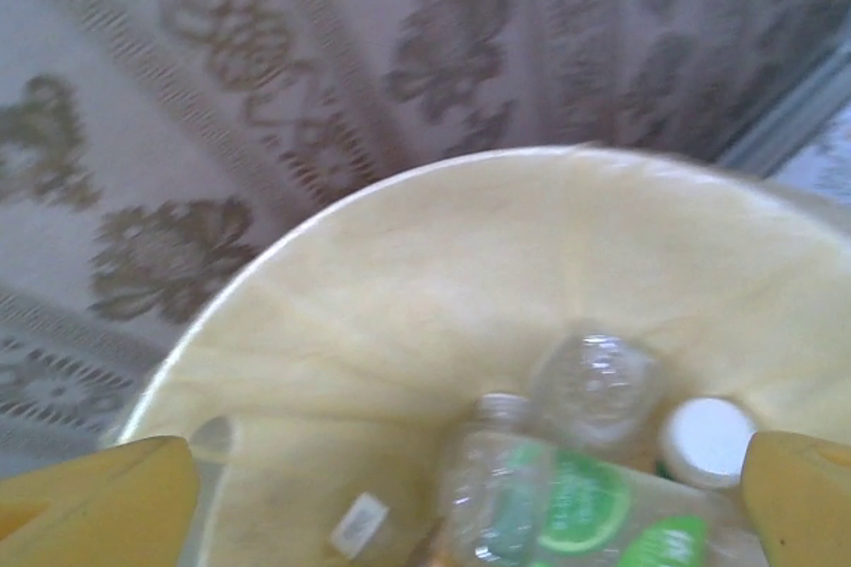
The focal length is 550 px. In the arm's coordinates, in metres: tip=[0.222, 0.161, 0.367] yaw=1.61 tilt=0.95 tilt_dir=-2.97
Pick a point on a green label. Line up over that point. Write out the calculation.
Green label: at (588, 497)
Going straight down, the gripper lands at: (538, 512)
Gap right in the image ≈ 0.022 m
Gap up in the image ≈ 0.005 m
Image right, in the arm's axes = (cos(yaw), sin(yaw)) = (cos(1.61), sin(1.61)) = (-0.039, 0.999)
Image up, in the arm's axes = (-sin(yaw), cos(yaw)) = (-0.999, -0.039)
Move = gap right × image right + gap up × image up = 0.022 × (-0.039, 0.999) + 0.005 × (-0.999, -0.039) = (-0.006, 0.022) m
Target = tip + move = (0.222, 0.161) + (-0.006, 0.022) = (0.216, 0.183) m
Distance to move = √((-0.006)² + 0.022²) = 0.023 m
Already lined up (within 0.02 m)? 0.023 ≥ 0.02, so no
